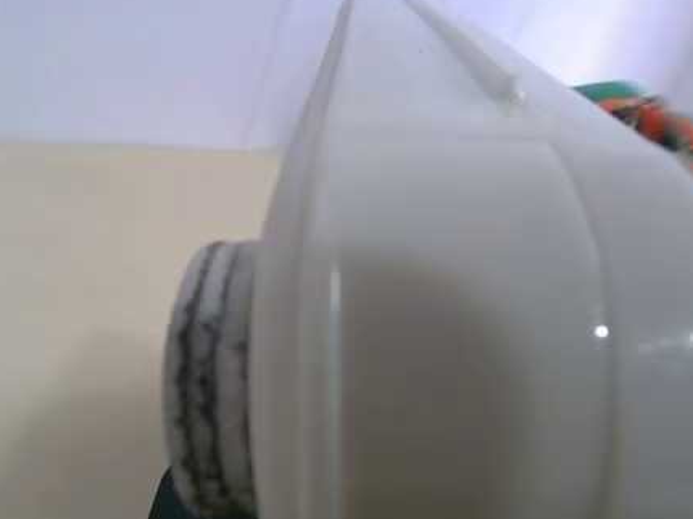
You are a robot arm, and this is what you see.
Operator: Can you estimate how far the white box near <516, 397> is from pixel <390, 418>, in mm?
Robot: about 11 mm
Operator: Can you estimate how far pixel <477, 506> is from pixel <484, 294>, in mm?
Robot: about 18 mm
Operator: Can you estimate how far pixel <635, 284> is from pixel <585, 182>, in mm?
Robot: about 14 mm
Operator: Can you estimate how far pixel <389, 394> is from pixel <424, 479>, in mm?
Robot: about 7 mm
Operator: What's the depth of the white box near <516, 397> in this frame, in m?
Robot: about 0.052 m
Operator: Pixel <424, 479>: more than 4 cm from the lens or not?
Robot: yes
